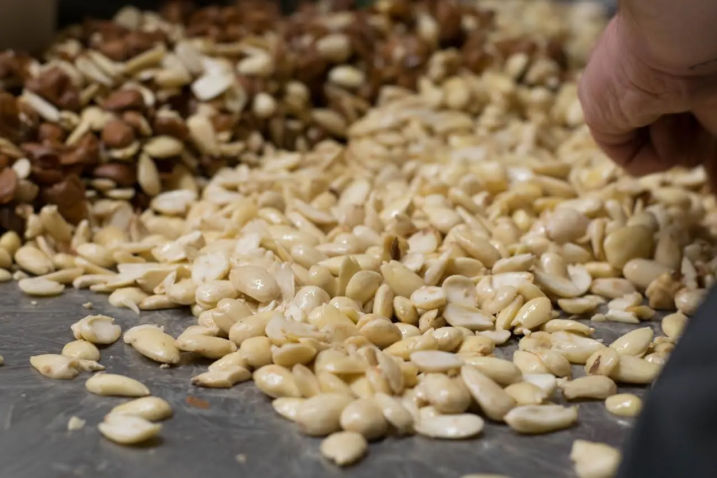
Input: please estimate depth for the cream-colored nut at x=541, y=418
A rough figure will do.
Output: 14 in
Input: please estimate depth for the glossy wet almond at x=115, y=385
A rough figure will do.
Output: 15 in
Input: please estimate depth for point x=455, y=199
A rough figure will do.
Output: 19 in
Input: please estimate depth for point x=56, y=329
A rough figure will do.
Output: 16 in
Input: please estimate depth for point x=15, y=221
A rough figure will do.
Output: 19 in
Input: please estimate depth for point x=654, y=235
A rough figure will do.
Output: 19 in
